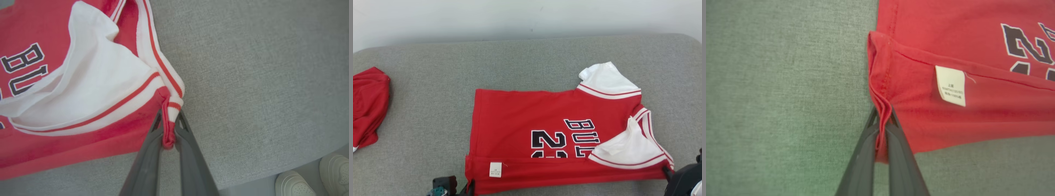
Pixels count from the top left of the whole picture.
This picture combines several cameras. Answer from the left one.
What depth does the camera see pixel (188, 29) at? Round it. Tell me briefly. Close to 14 centimetres.
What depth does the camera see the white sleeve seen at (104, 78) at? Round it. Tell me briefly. Close to 15 centimetres.
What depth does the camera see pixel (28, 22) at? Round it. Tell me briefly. Close to 16 centimetres.
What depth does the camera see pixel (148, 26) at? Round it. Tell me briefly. Close to 15 centimetres.
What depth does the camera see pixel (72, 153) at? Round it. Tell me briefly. Close to 15 centimetres.
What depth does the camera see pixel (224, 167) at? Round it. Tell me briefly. Close to 14 centimetres.
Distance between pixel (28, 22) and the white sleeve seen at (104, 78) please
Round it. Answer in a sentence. It comes to 13 centimetres.
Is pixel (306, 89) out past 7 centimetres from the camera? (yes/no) yes
